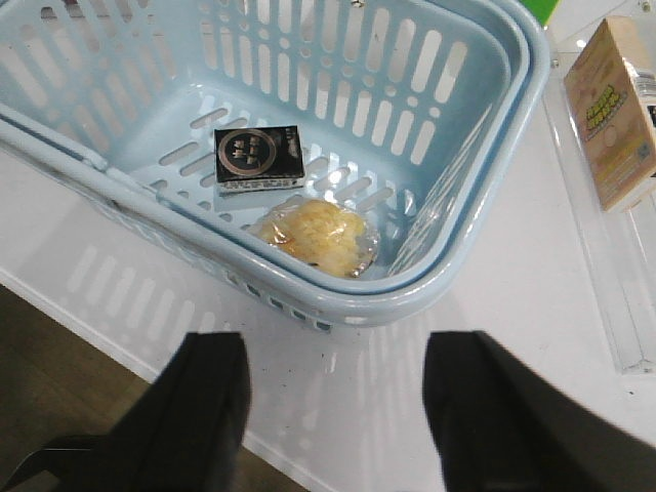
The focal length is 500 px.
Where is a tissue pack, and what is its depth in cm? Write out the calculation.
Pixel: (258, 156)
Endpoints: (215, 161), (302, 157)
Apparent size = √((302 − 215)² + (161 − 157)²) = 87 px
Physical size ≈ 7.4 cm
Distance = focal length × physical size / apparent size = 500 × 7.4 / 87 = 42.5 cm
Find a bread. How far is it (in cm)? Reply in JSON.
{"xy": [316, 236], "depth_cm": 36.9}
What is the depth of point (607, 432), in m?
0.075
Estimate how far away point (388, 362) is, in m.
0.395
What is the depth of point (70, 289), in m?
0.406
